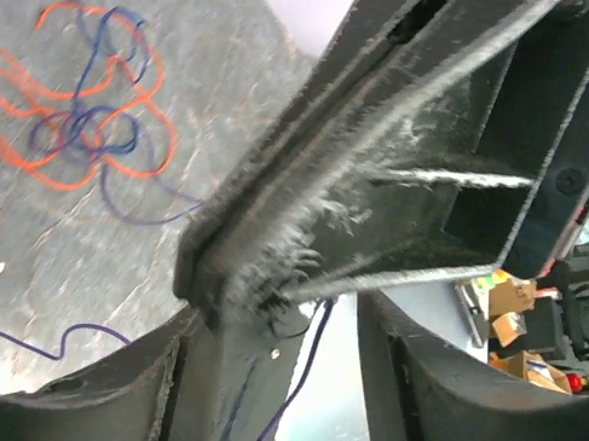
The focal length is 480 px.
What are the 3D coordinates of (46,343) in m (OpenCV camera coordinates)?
(-0.155, 0.077, 0.293)

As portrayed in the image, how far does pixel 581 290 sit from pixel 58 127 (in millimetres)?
4016

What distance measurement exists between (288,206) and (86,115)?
33.4 centimetres

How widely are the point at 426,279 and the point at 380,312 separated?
1.8cm

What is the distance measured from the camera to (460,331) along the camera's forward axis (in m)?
0.807

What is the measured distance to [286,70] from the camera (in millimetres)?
596

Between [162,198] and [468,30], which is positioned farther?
[162,198]

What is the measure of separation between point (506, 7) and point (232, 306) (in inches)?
2.71

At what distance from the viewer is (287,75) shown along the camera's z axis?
595 mm

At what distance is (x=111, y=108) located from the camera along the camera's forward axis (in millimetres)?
379

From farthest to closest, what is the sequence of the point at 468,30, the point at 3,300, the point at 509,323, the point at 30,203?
the point at 509,323
the point at 30,203
the point at 3,300
the point at 468,30

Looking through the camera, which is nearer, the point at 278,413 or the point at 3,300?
the point at 3,300

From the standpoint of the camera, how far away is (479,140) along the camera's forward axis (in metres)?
0.114

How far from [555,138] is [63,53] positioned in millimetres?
359

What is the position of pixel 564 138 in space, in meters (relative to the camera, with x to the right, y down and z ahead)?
(0.062, -0.019, 0.109)

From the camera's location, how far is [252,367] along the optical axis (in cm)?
41.7

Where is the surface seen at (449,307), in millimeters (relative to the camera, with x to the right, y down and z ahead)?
(262, 148, 796)

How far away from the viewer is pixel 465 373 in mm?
78

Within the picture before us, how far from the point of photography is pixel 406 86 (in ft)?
0.264

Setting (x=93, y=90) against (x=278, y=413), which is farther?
(x=278, y=413)

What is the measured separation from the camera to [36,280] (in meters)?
0.299

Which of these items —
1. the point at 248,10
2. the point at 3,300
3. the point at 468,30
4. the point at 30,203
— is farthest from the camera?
the point at 248,10

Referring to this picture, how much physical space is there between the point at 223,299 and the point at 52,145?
31.1cm
